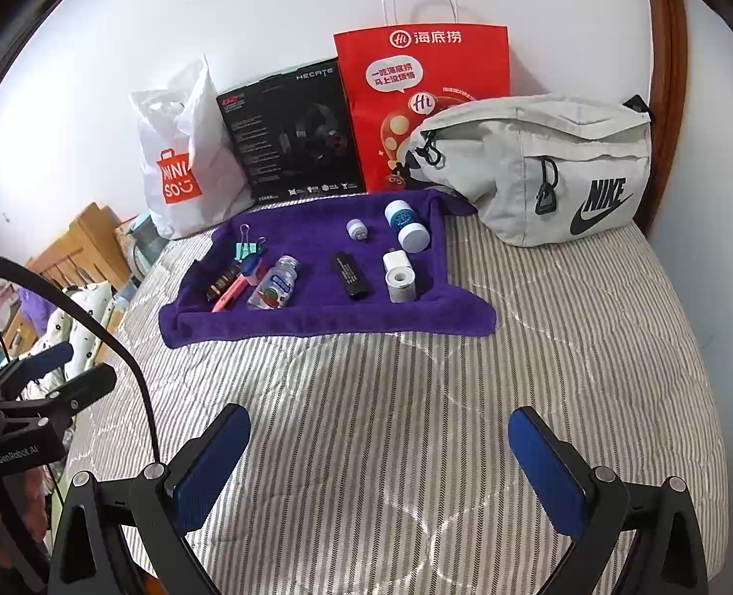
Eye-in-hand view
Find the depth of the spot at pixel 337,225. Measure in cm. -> Approx. 43.6 cm.
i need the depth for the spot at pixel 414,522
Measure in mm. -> Approx. 184 mm.
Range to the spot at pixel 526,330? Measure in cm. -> Approx. 27.5 cm.
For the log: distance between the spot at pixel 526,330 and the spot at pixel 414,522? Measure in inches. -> Approx. 8.2 in.
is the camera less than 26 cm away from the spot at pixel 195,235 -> No.
